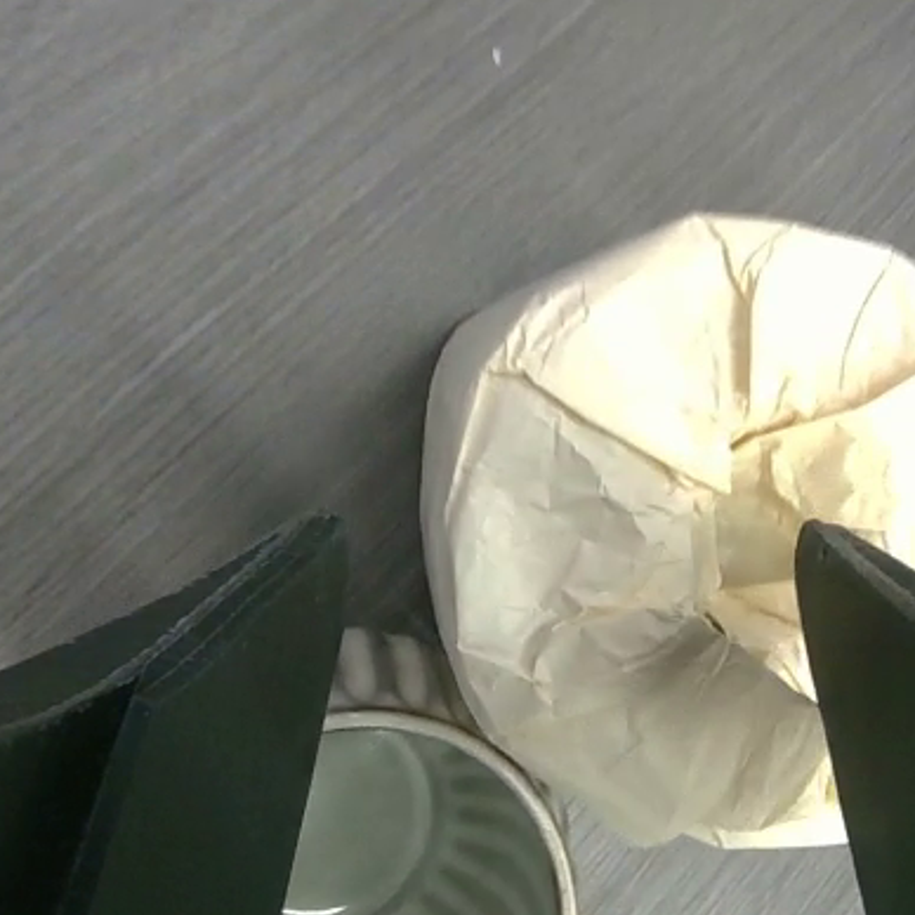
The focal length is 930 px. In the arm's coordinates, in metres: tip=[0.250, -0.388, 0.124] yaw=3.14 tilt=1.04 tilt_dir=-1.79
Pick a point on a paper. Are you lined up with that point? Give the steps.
Paper: pixel (722, 383)
Spot straight below the gripper: (571, 535)
Error right in the image ≈ 0.024 m
Error up in the image ≈ 0.025 m
Image right, in the arm's axes = (cos(yaw), sin(yaw)) = (cos(3.14), sin(3.14)) = (-1.000, 0.002)
Image up, in the arm's axes = (-sin(yaw), cos(yaw)) = (-0.002, -1.000)
Move = error right * image right + error up * image up = 0.024 * (-1.000, 0.002) + 0.025 * (-0.002, -1.000) = (-0.024, -0.025) m
Target = tip + move = (0.250, -0.388) + (-0.024, -0.025) = (0.226, -0.413) m
Length of the move = sqrt((-0.024)^2 + (-0.025)^2) = 0.035 m
Lined up (within 0.02 m)? 0.035 >= 0.02, so no
